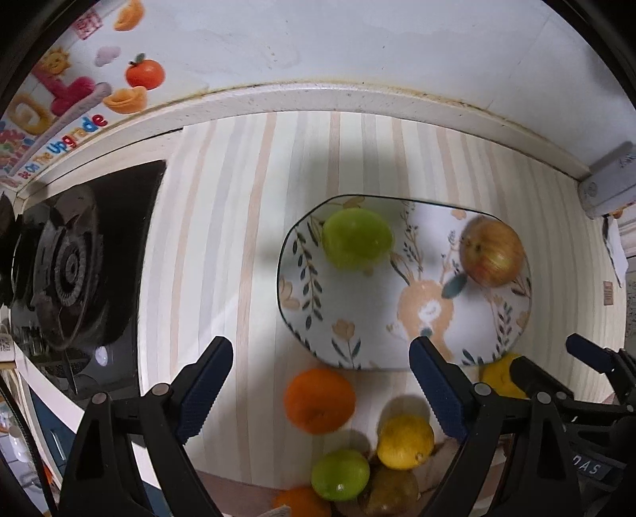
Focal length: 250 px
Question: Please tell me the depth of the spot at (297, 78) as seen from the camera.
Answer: ~22.5 cm

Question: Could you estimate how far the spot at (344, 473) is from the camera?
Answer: ~16.6 cm

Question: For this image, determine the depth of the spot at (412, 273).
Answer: ~23.0 cm

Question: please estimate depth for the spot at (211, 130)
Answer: ~27.1 cm

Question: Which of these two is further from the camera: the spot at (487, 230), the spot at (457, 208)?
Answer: the spot at (457, 208)

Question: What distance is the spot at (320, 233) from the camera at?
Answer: ~23.0 cm

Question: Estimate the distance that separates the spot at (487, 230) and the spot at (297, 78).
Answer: ~26.9 cm

